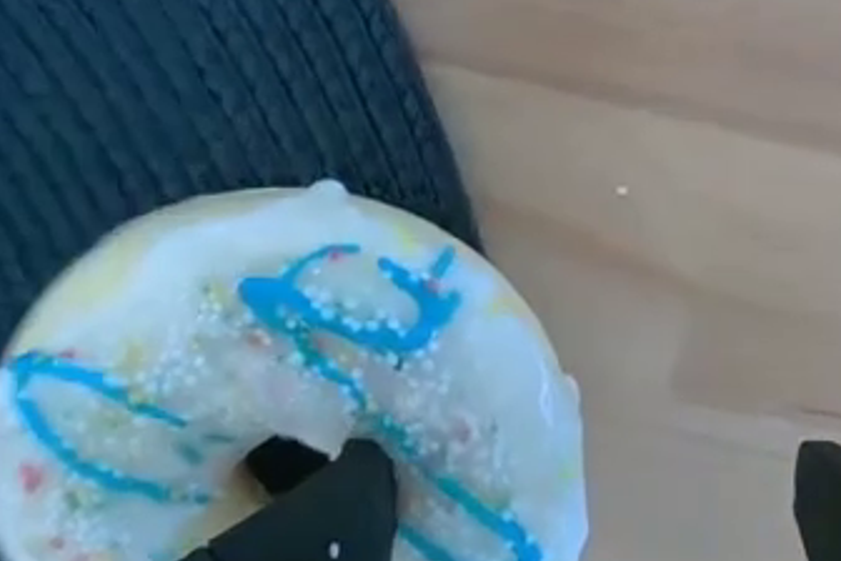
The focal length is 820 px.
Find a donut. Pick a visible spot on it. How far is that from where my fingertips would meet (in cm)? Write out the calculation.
Where the fingertips would meet: at (601, 470), depth ≈ 10.9 cm
Donut: at (276, 314), depth ≈ 9.4 cm
Ahead = object depth - fingertip depth = 9.4 - 10.9 = -1.5 cm
Right of the fingertips ≈ -3.9 cm
Down from the fingertips ≈ -2.1 cm
Total distance = √(ahead² + right² + down²) = √((-1.5)² + (-3.9)² + (-2.1)²) = 4.7 cm
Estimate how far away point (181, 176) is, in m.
0.12
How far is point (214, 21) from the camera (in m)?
0.11
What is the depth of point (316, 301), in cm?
9.3
